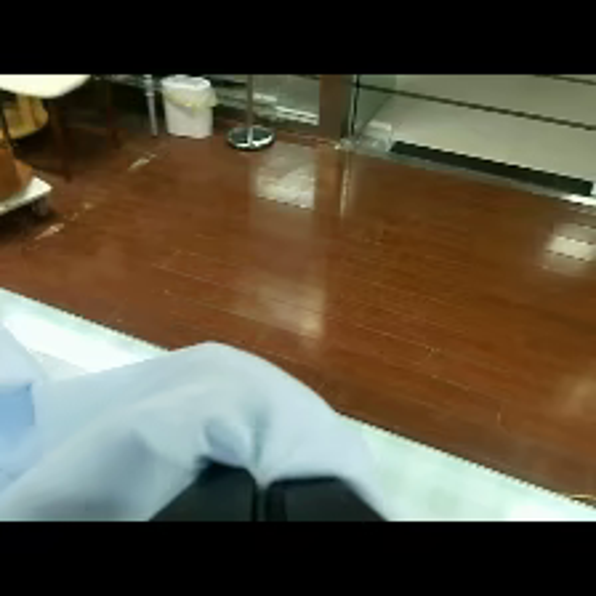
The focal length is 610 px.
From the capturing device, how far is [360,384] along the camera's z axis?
7.646ft

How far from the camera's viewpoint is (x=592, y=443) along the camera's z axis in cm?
214.0

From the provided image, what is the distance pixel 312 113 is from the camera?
158.11 inches

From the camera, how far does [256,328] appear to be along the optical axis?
256.3 cm

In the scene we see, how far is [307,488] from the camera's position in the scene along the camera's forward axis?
14.9 cm

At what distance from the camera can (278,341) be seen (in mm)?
2504

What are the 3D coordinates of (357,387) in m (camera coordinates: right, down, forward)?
(0.377, 0.212, 2.322)

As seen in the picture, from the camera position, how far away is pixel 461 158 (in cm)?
358.0

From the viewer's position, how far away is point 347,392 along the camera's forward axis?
2300 mm

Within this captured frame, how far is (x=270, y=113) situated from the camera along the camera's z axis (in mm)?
4054
